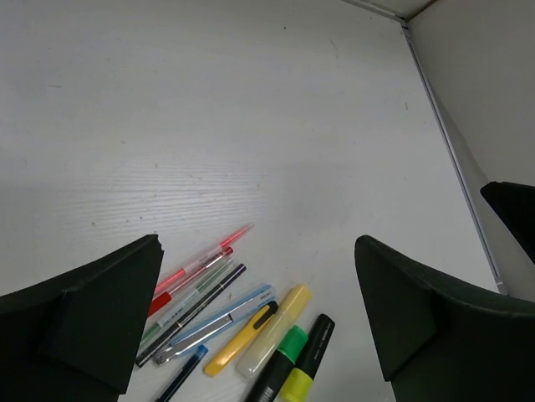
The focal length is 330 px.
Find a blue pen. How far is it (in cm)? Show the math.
Pixel: (261, 296)
Edge pixels: (155, 361), (274, 290)
Size in the image = sqrt((274 - 155)^2 + (361 - 290)^2) = 139 px
True size: about 14.5 cm
Depth = focal length * true size / size in the image = 330 * 14.5 / 139 = 34.4 cm
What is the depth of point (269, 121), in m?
0.464
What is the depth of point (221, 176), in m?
0.397
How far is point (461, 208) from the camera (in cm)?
65.9
